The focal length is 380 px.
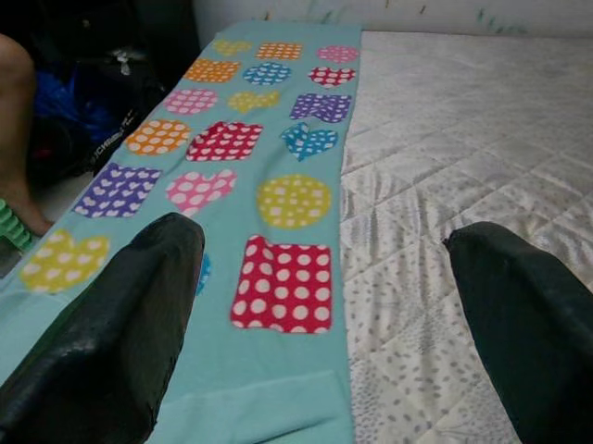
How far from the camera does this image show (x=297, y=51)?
45.32 inches

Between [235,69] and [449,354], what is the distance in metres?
0.911

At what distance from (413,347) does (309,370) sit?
0.430 feet

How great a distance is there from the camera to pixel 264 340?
1.492 ft

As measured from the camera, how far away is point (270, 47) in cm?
117.4

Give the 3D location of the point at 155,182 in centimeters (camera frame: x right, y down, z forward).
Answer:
(-26.1, -6.8, 68.5)

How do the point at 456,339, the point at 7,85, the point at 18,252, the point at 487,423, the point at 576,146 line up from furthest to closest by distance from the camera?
1. the point at 18,252
2. the point at 7,85
3. the point at 576,146
4. the point at 456,339
5. the point at 487,423

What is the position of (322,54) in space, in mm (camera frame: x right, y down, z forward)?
(77, -504, 1135)

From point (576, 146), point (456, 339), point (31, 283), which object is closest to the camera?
point (456, 339)

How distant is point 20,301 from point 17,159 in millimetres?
715

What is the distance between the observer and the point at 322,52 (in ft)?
3.762

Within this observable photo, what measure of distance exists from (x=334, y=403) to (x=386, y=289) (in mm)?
176

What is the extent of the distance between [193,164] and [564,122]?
817 mm

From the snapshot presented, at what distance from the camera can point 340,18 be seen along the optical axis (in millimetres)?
1327

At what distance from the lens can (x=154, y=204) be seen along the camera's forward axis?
2.100 feet

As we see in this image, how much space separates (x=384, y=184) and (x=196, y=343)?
42.3 cm

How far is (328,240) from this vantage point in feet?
1.898

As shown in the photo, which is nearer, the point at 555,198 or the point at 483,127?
the point at 555,198

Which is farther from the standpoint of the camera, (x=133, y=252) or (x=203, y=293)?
(x=203, y=293)

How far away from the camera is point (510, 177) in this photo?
0.694m

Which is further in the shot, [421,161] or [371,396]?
[421,161]

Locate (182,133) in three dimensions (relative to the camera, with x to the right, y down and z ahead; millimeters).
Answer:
(-251, -187, 812)

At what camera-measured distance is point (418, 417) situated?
39.8cm
